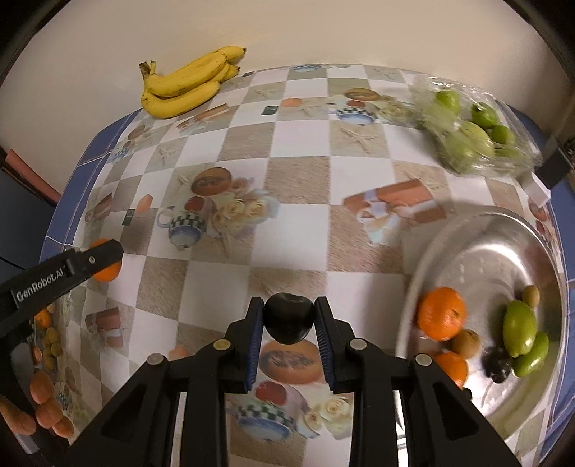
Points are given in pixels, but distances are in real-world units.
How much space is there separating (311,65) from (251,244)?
1.135ft

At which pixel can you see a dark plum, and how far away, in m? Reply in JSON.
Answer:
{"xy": [287, 317], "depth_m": 0.106}

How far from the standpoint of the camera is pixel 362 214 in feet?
0.614

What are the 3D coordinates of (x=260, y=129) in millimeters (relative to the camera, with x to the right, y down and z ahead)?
(-33, -147, 248)

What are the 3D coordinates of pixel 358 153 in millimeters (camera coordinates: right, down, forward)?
(77, -99, 211)

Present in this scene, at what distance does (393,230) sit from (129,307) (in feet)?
0.944

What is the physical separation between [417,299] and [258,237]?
0.141 m

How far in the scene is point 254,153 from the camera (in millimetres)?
235

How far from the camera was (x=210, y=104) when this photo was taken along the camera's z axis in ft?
1.002

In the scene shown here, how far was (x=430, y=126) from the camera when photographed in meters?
0.177

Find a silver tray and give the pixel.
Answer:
(478, 236)

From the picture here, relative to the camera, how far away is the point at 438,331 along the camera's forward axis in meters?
0.118

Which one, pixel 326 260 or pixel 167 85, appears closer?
pixel 326 260

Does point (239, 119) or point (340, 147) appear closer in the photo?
point (340, 147)

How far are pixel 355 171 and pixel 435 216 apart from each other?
0.091 meters

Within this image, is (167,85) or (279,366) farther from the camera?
(167,85)

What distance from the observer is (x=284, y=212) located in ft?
0.662

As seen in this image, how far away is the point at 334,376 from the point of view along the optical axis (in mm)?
65

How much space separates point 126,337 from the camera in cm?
18.6
